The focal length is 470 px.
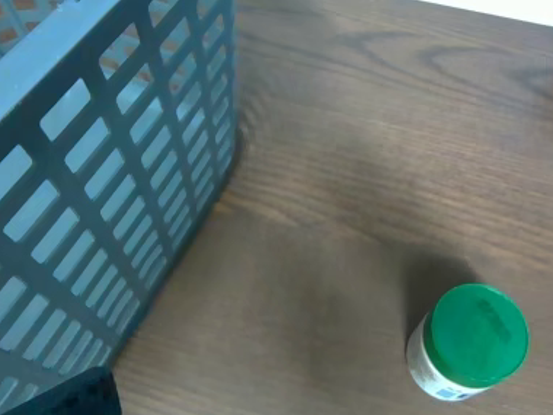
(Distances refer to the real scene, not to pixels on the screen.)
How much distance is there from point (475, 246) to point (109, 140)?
1.055 ft

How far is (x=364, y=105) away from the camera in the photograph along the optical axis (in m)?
0.501

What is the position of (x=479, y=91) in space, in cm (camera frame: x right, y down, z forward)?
(22.6, -13.0, 50.6)

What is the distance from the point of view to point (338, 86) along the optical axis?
516mm

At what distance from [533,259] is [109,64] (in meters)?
0.373

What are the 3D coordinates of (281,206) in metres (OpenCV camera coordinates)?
(0.006, -0.001, 0.443)

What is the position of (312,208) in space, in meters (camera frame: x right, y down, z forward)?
(0.034, 0.002, 0.441)

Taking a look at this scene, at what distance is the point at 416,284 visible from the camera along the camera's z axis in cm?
39.7

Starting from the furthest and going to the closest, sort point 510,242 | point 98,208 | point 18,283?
point 510,242 → point 98,208 → point 18,283

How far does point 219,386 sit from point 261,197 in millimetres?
171

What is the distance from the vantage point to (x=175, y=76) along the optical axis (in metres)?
0.264

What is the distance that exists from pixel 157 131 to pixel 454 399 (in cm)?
28.5

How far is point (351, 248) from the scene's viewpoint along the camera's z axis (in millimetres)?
418

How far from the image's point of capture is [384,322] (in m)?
0.382

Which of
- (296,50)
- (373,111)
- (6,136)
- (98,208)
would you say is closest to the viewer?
(6,136)

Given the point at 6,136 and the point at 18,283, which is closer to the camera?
the point at 6,136

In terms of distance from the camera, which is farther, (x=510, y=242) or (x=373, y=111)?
(x=373, y=111)

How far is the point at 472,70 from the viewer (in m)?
0.522

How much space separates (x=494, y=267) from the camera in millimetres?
401

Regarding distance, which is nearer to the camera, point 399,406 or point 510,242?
point 399,406

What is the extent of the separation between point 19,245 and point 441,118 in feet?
1.356

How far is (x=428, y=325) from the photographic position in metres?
0.303

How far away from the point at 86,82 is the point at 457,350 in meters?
0.253
